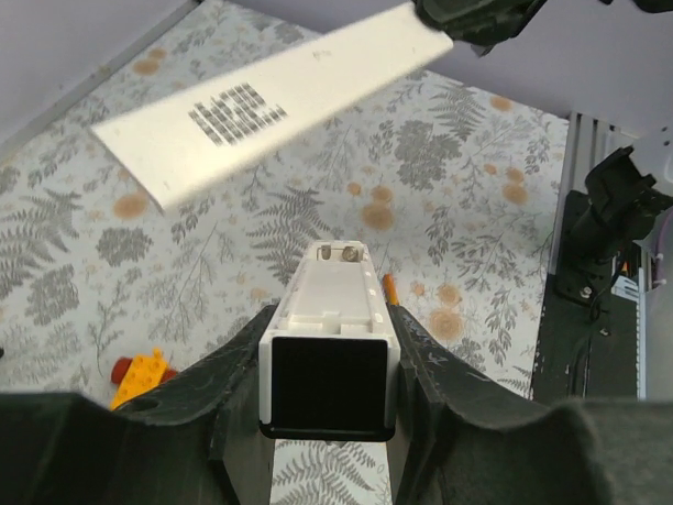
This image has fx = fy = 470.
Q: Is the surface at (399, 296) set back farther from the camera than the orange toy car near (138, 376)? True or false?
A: true
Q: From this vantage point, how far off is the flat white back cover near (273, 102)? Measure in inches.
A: 5.9 inches
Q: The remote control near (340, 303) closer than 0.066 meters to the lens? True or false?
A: false
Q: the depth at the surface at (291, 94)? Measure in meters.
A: 0.154 meters
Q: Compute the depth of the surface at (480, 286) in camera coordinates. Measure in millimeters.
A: 589 millimeters
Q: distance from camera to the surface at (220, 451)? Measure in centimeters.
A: 6.4 centimeters
